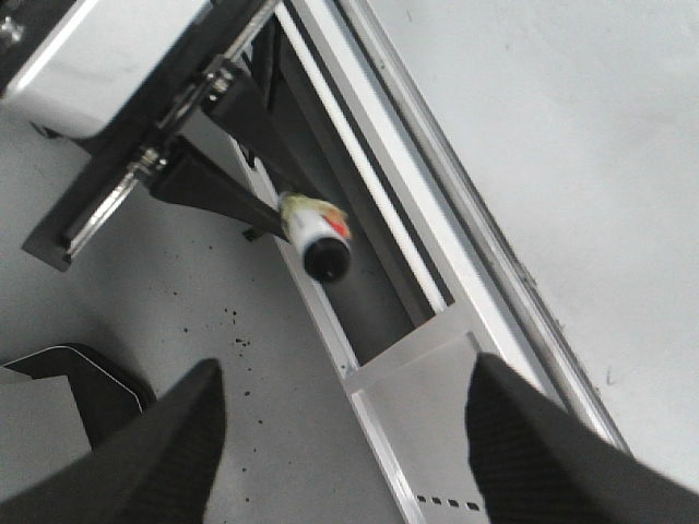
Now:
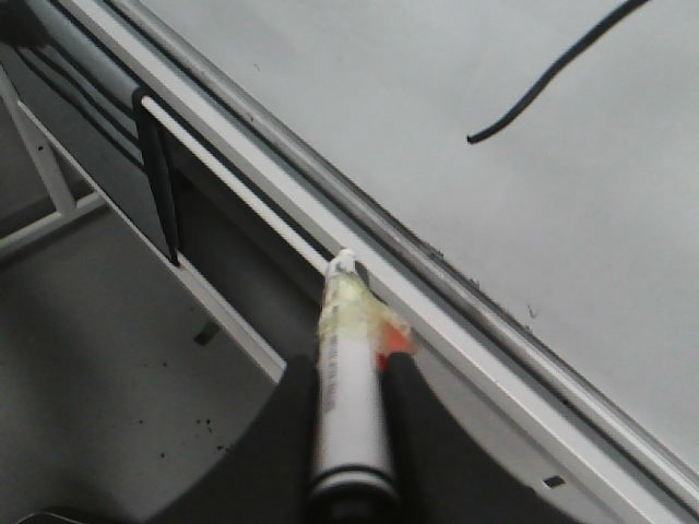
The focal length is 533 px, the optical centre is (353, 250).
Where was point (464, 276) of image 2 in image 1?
[551, 314]
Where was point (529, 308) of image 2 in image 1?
[608, 373]
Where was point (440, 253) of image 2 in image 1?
[534, 282]
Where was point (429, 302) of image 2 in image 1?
[499, 316]
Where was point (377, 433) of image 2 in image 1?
moved
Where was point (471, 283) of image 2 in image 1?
[555, 323]
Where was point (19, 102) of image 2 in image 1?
out of view
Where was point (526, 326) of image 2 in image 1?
[596, 388]
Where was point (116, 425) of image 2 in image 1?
[152, 288]
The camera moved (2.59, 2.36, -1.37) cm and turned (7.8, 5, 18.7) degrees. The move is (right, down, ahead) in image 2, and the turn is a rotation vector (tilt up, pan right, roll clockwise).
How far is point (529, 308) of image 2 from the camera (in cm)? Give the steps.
In image 1: (608, 373)
Lens distortion: small
Corrected for the turn = (608, 373) rotated by (-7.8, -5, -18.7) degrees = (597, 363)
Parallax in x = 597 − 529 = 68 px
Pixels from centre = 597 − 353 = 244 px
Depth = (focal length × move right − pixels from centre × move ahead) / parallax = (533 × 2.59 − 244 × (-1.37)) / 68 = (1380.47 − (-334.28)) / 68 = 1714.75 / 68 = 25.2 cm
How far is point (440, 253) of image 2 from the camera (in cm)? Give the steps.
In image 1: (534, 282)
Lens distortion: small
Corrected for the turn = (534, 282) rotated by (-7.8, -5, -18.7) degrees = (498, 301)
Parallax in x = 498 − 440 = 58 px
Pixels from centre = 498 − 353 = 145 px
Depth = (focal length × move right − pixels from centre × move ahead) / parallax = (533 × 2.59 − 145 × (-1.37)) / 58 = (1380.47 − (-198.65)) / 58 = 1579.12 / 58 = 27.2 cm
